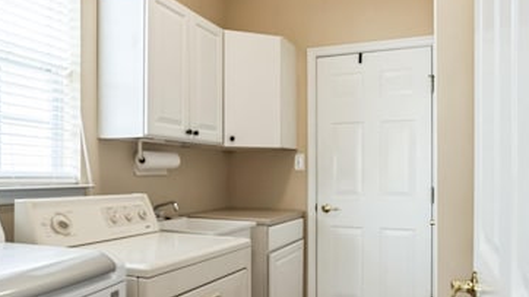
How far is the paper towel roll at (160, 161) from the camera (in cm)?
249.2
